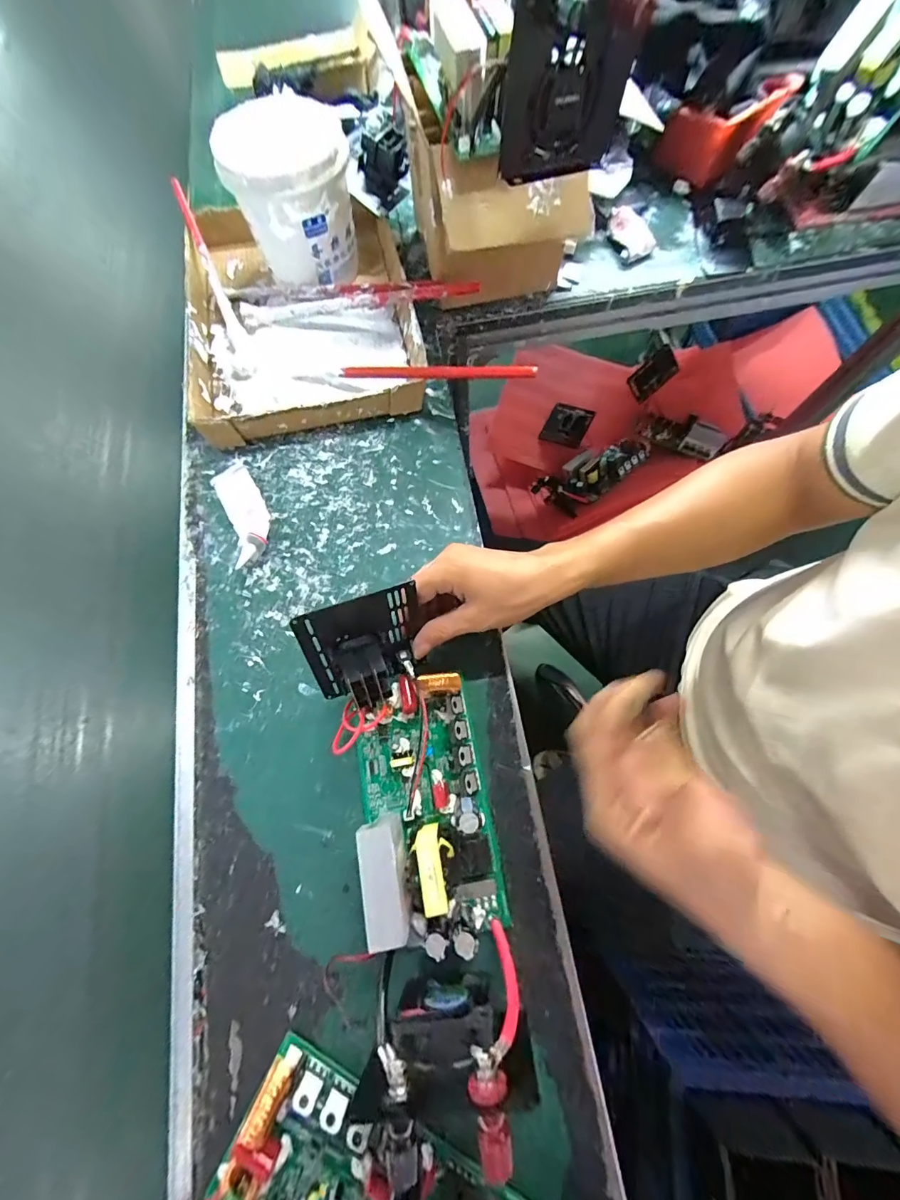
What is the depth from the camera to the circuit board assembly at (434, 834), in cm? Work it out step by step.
Edge pixels: (426, 674), (468, 961)
Real span parallel to the image plane ≈ 21.5 cm
Span in the image = √((468 − 426)² + (961 − 674)²) = 290 px
Focal length ≈ 420 px
Depth = focal length × real span ÷ span in the image = 420 × 21.5 ÷ 290 = 31.1 cm
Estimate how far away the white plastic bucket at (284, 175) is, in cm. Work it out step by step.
Edge pixels: (274, 92), (330, 285)
Real span parallel to the image plane ≈ 21.5 cm
Span in the image = √((330 − 274)² + (285 − 92)²) = 201 px
Depth = focal length × real span ÷ span in the image = 420 × 21.5 ÷ 201 = 44.9 cm
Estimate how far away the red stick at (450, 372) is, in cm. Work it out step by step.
Edge pixels: (339, 373), (536, 373)
Real span parallel to the image plane ≈ 19.1 cm
Span in the image = 536 − 339 = 197 px
Depth = focal length × real span ÷ span in the image = 420 × 19.1 ÷ 197 = 40.7 cm
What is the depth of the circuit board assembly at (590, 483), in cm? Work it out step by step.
Edge pixels: (549, 503), (640, 439)
Real span parallel to the image plane ≈ 23.5 cm
Span in the image = √((640 − 549)² + (503 − 439)²) = 111 px
Depth = focal length × real span ÷ span in the image = 420 × 23.5 ÷ 111 = 88.9 cm
